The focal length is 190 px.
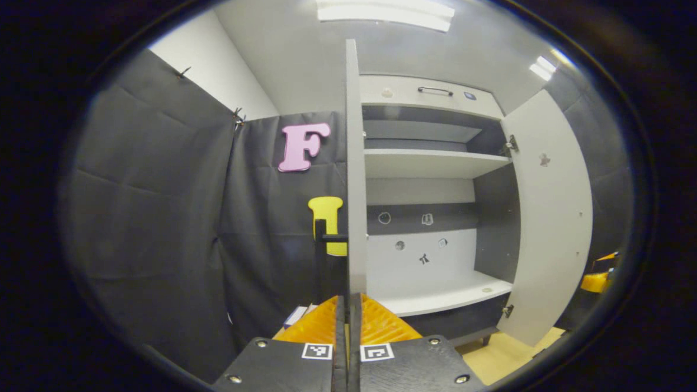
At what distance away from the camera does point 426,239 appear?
25.98 inches

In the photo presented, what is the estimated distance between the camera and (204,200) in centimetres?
70.5

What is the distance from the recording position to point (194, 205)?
632 millimetres

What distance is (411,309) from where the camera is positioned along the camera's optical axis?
0.396 meters

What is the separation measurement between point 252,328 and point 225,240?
2.126 ft

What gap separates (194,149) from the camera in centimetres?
63.3

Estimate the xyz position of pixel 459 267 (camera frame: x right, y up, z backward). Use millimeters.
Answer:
(461, -332, -627)

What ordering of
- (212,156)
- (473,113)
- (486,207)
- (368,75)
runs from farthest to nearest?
(212,156) > (486,207) > (368,75) > (473,113)

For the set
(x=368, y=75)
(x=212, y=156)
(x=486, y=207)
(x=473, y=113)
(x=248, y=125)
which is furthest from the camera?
(x=248, y=125)

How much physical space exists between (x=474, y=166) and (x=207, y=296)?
123.7 centimetres

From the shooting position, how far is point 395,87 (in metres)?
0.463

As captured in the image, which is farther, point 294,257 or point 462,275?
point 294,257

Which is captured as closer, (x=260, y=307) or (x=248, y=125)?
(x=260, y=307)

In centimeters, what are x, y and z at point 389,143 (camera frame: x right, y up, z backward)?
(16.3, 23.8, -71.1)

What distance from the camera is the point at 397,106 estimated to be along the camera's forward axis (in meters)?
0.465

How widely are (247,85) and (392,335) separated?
221.6 cm

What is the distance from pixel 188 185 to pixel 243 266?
1.763ft

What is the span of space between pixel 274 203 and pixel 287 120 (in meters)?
0.591

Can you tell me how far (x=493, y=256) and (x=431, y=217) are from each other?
0.308 metres

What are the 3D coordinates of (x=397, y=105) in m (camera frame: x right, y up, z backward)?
(0.135, 0.285, -0.456)

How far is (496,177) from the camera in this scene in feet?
1.656

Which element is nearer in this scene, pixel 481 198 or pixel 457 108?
pixel 457 108

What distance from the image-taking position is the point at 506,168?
0.448 metres
